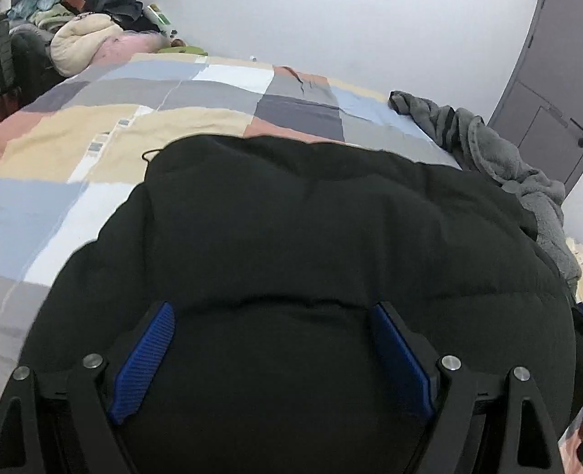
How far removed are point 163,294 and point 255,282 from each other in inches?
1.65

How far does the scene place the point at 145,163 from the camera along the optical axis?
13.14 inches

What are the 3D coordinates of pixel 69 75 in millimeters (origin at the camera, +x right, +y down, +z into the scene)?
(-1124, -831, 915)

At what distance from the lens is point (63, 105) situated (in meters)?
0.395

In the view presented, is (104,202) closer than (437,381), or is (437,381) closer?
(437,381)

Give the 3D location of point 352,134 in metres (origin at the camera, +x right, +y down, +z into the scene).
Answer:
(0.128, -0.209, 0.539)

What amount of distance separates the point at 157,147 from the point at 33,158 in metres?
0.221

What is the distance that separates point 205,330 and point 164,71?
0.687 m

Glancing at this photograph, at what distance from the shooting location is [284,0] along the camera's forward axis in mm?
1144

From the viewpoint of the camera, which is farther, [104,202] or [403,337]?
[104,202]

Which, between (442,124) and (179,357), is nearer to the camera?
(179,357)

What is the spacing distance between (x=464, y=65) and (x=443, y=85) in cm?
23.4

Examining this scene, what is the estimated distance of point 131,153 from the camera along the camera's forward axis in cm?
33.7

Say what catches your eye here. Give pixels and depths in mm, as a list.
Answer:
- black padded jacket (319, 225): 138 mm

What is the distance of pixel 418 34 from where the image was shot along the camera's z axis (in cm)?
122.9

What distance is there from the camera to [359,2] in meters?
1.129

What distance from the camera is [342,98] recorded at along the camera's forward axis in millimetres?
656

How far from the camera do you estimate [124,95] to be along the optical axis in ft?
1.457
